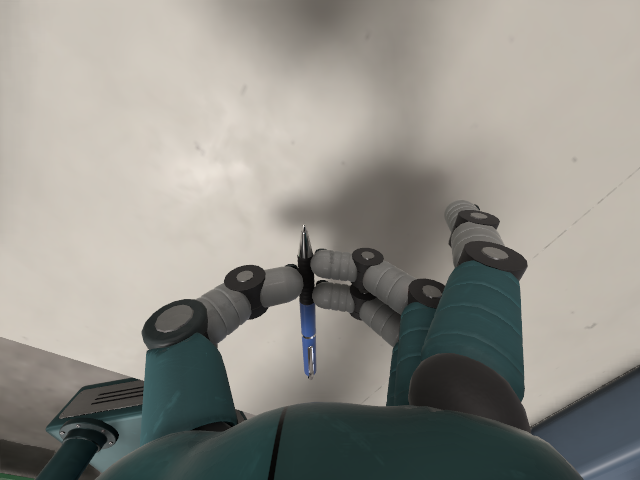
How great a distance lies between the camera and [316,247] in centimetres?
21.7

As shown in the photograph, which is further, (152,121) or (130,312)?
(130,312)

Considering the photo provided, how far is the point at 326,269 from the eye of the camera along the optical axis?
4.50 inches

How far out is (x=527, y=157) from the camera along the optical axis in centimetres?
19.0

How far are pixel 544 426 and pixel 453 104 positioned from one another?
519 millimetres

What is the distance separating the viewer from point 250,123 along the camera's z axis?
170 millimetres

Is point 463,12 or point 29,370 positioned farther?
point 29,370

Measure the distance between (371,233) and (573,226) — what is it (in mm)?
200

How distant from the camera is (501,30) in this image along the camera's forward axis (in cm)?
15.3

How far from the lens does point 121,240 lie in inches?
8.03

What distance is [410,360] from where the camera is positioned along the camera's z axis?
68mm

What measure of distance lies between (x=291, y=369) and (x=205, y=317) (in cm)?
23.9

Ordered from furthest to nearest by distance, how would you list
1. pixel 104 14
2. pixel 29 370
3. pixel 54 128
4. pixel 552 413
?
pixel 29 370, pixel 552 413, pixel 54 128, pixel 104 14

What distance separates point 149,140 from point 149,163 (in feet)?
0.057

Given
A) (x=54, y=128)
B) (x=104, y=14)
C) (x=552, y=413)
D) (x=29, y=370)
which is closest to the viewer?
(x=104, y=14)

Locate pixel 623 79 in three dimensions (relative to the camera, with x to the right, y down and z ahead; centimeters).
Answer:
(22.9, -12.1, 16.9)

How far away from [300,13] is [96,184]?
20.0cm

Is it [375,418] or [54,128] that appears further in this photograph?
[54,128]

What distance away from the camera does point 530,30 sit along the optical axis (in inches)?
6.07

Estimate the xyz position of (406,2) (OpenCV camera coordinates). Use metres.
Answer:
(0.056, -0.153, 0.145)

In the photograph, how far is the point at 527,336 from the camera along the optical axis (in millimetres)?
285

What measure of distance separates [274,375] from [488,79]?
0.369 meters

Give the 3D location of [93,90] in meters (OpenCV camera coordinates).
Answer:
(-0.158, -0.104, 0.156)
